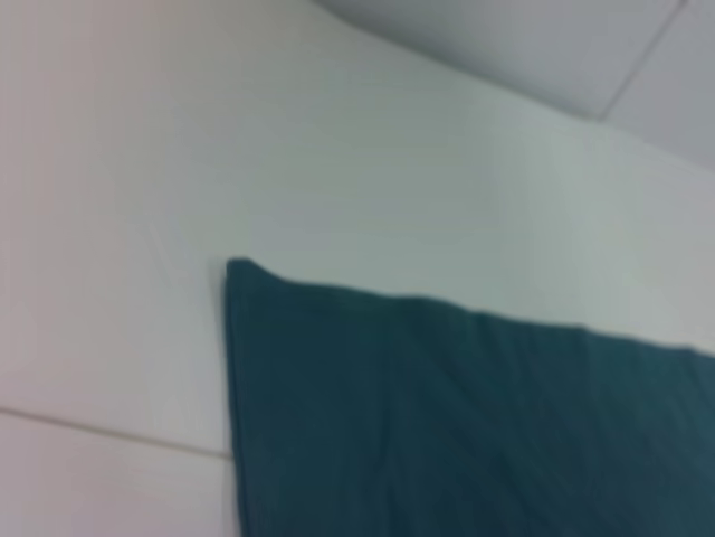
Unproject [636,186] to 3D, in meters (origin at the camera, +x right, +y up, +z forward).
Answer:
(0.306, 0.094, 0.737)

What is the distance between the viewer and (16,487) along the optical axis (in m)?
0.262

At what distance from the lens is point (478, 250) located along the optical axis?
0.517 metres

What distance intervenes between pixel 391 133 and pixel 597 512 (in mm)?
352

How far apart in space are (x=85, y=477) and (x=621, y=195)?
59.7cm

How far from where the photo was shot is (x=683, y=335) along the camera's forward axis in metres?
0.549

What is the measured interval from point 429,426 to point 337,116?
0.310 m

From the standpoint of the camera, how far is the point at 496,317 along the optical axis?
1.512 ft

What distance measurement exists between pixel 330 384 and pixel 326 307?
0.180 feet

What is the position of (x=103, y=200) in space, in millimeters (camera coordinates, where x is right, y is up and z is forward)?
(-142, 42, 393)

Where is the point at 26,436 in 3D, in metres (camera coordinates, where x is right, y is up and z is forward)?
(-0.131, -0.066, 0.277)

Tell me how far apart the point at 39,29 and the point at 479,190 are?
36.3cm

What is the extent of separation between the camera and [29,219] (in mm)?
360

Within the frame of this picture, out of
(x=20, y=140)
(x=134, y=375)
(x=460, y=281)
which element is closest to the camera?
(x=134, y=375)

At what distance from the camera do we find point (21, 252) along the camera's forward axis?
1.125 ft

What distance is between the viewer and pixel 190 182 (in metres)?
0.437

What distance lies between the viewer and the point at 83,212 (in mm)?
380

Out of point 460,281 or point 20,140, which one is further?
point 460,281

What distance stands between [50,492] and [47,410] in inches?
1.50

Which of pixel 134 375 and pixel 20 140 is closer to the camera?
pixel 134 375

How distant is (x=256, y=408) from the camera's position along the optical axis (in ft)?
1.073

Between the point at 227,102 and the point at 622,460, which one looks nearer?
the point at 622,460

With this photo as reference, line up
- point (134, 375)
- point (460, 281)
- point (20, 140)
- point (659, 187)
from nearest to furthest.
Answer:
point (134, 375)
point (20, 140)
point (460, 281)
point (659, 187)
